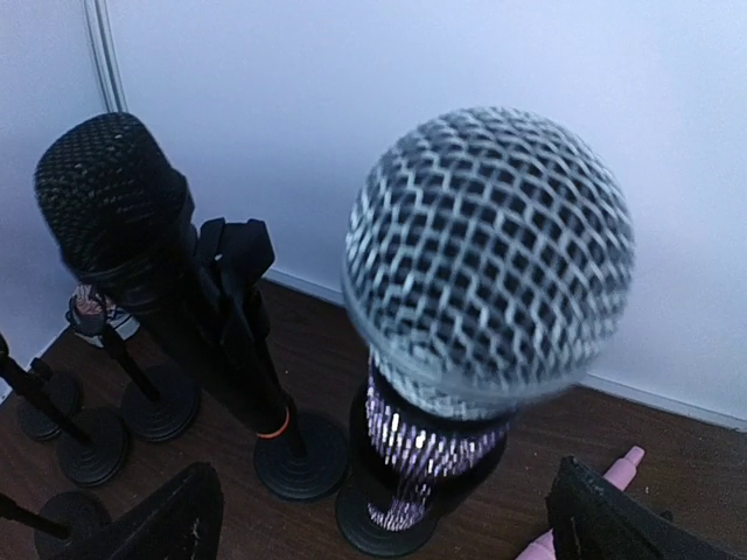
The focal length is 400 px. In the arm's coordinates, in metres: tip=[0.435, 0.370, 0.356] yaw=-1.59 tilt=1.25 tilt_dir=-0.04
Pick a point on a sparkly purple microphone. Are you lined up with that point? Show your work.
Sparkly purple microphone: at (488, 259)
Spot straight below the gripper: (385, 489)
Gap right in the picture ≈ 0.009 m
Gap up in the picture ≈ 0.005 m
Picture right, in the arm's axes = (cos(yaw), sin(yaw)) = (cos(-1.59), sin(-1.59)) = (-0.019, -1.000)
Picture up, in the arm's axes = (-sin(yaw), cos(yaw)) = (1.000, -0.019)
Move = gap right * picture right + gap up * picture up = 0.009 * (-0.019, -1.000) + 0.005 * (1.000, -0.019) = (0.005, -0.009) m
Goal = tip + move = (0.435, 0.370) + (0.005, -0.009) = (0.440, 0.361) m
Distance to move = sqrt(0.005^2 + (-0.009)^2) = 0.010 m
Lined up (within 0.02 m)? 0.010 < 0.02, so yes
